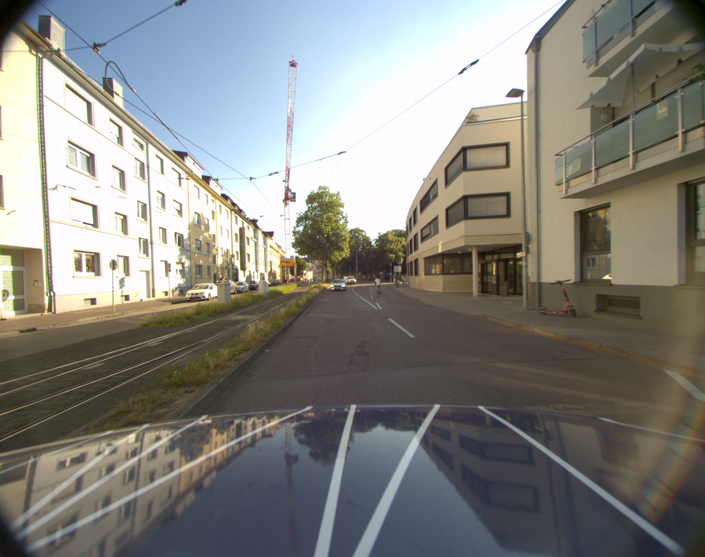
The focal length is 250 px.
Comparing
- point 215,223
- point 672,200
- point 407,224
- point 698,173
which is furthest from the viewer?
point 407,224

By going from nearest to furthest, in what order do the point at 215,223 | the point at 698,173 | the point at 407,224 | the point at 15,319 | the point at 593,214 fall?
1. the point at 698,173
2. the point at 593,214
3. the point at 15,319
4. the point at 215,223
5. the point at 407,224

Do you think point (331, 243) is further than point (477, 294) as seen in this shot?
Yes

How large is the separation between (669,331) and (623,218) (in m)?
3.05

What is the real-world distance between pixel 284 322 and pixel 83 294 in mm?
14015

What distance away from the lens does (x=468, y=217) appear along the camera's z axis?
601 inches

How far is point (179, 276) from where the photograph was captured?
24.9 m

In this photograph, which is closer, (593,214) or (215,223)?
(593,214)

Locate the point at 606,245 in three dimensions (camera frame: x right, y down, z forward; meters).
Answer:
(7.55, -1.07, 7.40)

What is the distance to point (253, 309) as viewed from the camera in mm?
14238

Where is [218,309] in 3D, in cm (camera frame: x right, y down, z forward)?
(-664, 139, 1208)

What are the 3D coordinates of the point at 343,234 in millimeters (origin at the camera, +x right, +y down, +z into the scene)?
(-1887, -8234, 43401)

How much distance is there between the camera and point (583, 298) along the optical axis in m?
7.93

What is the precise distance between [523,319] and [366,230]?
70.6m

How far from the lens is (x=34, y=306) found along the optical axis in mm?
12117

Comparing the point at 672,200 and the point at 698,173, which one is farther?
the point at 672,200

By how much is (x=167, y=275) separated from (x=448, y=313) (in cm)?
2436

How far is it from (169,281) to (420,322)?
2425cm

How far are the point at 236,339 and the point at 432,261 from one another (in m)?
20.3

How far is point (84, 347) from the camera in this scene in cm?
633

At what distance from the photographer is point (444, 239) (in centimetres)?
1882

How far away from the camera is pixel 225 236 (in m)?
38.0

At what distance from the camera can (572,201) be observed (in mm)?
8186
